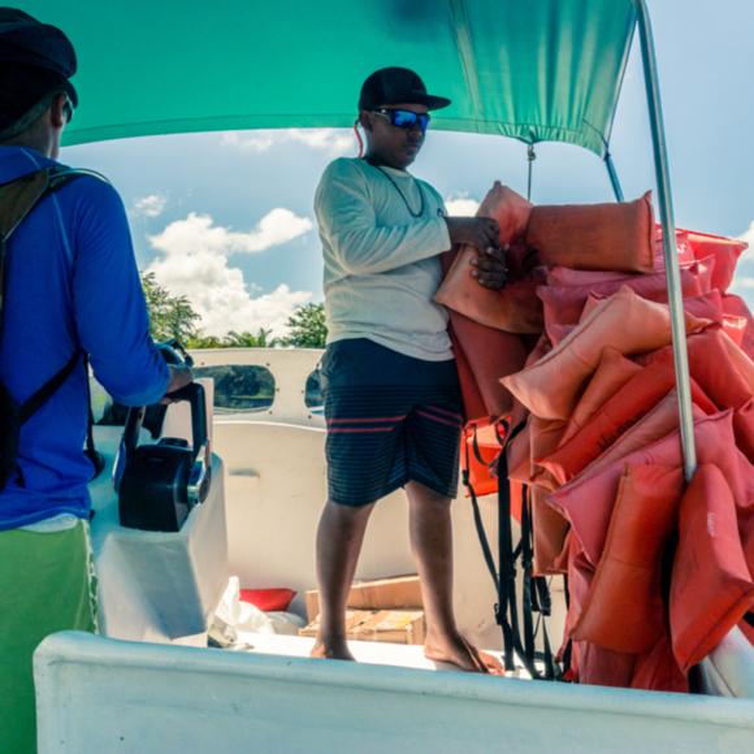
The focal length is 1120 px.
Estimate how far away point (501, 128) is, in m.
3.890
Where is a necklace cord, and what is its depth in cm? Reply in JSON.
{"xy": [403, 195], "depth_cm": 320.8}
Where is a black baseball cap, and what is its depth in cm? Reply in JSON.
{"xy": [397, 90], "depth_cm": 315.9}
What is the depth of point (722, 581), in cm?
195.2
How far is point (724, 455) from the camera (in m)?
2.178
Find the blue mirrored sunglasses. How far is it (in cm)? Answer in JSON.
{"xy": [406, 118], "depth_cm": 317.8}
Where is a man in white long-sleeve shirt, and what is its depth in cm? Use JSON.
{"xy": [390, 359], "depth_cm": 306.7}
